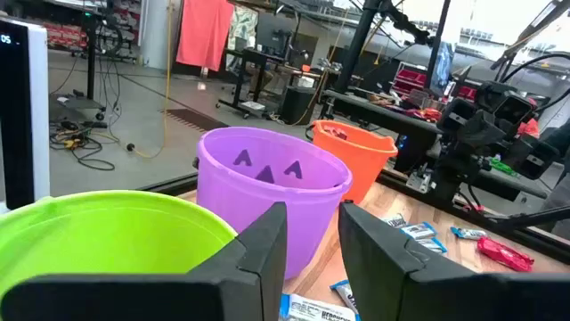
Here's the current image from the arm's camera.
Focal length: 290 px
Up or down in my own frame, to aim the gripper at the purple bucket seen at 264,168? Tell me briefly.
Move the gripper down.
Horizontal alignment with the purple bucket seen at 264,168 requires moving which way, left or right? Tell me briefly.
It's left for the purple bucket seen at 264,168.
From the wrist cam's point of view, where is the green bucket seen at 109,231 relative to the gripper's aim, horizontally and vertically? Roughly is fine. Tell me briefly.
Shift it 14 cm left and 6 cm down.
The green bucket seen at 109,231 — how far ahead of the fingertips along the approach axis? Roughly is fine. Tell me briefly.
9 cm in the pointing direction.
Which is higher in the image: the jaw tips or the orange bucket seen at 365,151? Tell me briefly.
The orange bucket seen at 365,151 is higher in the image.
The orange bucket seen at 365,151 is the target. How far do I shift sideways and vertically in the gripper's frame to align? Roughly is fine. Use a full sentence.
It's 12 cm right and 9 cm down in the gripper's frame.
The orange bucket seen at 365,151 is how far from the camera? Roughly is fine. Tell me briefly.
About 47 cm.
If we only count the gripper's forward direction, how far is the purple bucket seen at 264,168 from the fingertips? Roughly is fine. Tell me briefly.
Roughly 29 cm.
